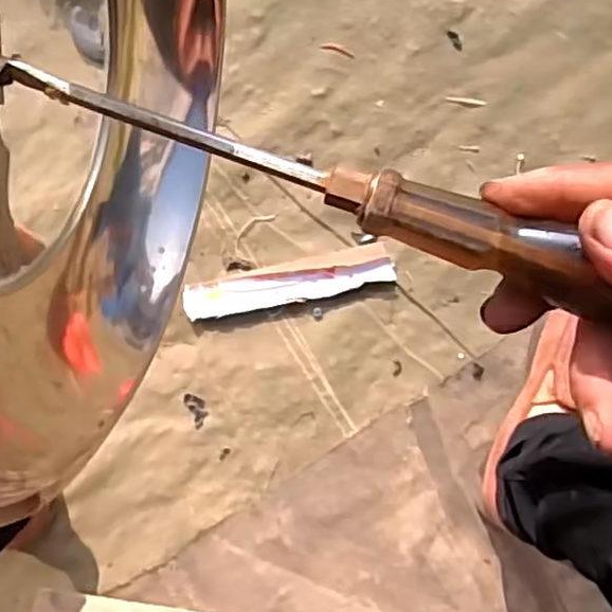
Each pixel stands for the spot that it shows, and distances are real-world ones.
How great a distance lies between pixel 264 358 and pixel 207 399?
0.225 ft

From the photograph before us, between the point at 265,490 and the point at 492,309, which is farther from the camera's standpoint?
the point at 265,490

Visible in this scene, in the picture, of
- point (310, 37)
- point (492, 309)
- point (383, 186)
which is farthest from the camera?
point (310, 37)

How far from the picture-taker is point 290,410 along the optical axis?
70.6 centimetres

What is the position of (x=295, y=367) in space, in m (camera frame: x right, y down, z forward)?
(-0.010, 0.059, 0.699)

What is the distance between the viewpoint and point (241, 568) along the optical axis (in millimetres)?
702

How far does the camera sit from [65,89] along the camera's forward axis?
0.234m

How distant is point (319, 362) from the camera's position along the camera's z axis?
0.700m

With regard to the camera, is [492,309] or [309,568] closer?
[492,309]

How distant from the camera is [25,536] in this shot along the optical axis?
27.12 inches

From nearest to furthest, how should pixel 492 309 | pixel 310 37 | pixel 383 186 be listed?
pixel 383 186 < pixel 492 309 < pixel 310 37

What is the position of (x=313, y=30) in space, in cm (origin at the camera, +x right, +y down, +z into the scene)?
(0.8, -27.0, 67.5)

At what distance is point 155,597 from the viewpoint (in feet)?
2.302

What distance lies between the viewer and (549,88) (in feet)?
2.299

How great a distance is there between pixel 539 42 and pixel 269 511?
1.739ft

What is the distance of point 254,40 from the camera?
2.196ft

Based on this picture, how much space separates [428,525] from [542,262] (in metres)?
0.549

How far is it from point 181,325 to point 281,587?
0.267 metres

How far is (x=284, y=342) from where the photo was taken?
69.8cm

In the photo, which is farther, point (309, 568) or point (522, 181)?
point (309, 568)

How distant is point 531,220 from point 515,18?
0.546 m

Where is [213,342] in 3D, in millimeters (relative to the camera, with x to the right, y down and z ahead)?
(-91, 35, 695)

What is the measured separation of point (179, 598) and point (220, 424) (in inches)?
6.60
